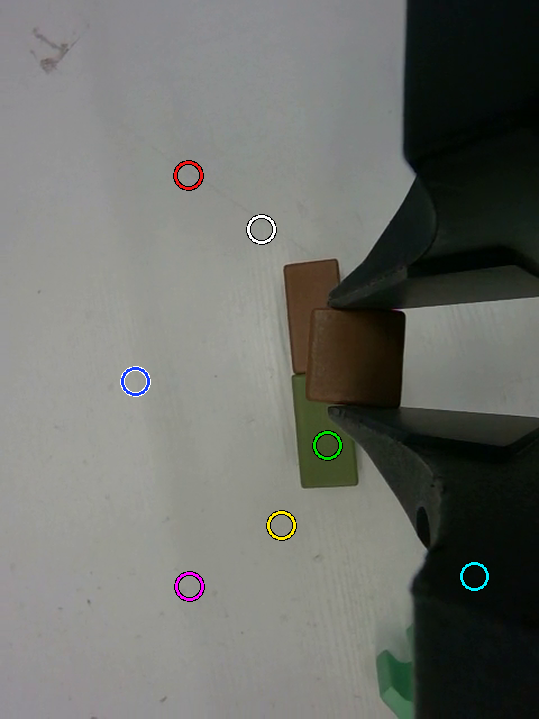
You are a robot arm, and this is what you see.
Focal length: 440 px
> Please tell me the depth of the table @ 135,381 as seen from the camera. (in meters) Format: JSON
{"answer_m": 0.271}
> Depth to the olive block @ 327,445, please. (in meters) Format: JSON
{"answer_m": 0.226}
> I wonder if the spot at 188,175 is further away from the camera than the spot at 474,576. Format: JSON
{"answer": true}
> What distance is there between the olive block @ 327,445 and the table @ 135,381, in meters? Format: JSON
{"answer_m": 0.125}
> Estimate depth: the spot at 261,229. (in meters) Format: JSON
{"answer_m": 0.267}
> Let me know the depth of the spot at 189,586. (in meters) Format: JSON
{"answer_m": 0.258}
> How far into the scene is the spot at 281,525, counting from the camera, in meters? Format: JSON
{"answer_m": 0.254}
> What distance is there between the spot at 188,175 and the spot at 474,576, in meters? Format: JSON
{"answer_m": 0.278}
